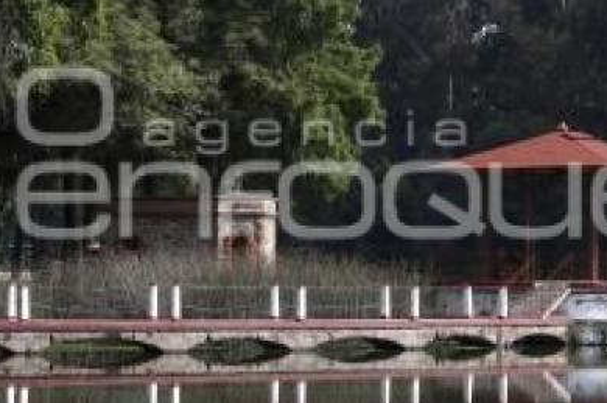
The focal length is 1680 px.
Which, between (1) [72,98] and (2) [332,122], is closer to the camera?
(1) [72,98]

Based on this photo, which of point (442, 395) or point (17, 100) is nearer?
point (442, 395)

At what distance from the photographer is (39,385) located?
2894cm

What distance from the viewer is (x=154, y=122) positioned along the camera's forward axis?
39.7 meters

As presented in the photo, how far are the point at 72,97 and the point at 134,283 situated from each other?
505cm

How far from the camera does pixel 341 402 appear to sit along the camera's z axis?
88.8ft

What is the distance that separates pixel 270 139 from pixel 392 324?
31.1 ft

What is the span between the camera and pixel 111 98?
38.6 metres

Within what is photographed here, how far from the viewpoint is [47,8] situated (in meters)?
20.3

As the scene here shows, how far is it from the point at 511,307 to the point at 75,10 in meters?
20.3

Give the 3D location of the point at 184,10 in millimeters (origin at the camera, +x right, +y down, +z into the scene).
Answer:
(-3098, -4994, 43576)

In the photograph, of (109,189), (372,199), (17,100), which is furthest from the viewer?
(372,199)

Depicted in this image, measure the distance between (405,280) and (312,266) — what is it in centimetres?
291

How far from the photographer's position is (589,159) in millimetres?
42486

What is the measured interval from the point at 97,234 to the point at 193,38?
19.3 ft

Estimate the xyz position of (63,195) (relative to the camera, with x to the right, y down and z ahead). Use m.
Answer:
(-6.02, -0.15, 41.78)

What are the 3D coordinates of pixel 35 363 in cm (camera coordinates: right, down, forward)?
(-541, 327, 3365)

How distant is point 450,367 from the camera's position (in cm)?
3568

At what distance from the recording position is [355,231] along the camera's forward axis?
66068mm

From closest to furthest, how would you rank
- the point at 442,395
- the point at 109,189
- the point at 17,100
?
the point at 442,395
the point at 17,100
the point at 109,189

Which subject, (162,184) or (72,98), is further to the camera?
(162,184)

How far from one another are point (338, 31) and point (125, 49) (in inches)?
439

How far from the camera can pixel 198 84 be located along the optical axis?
43223 mm
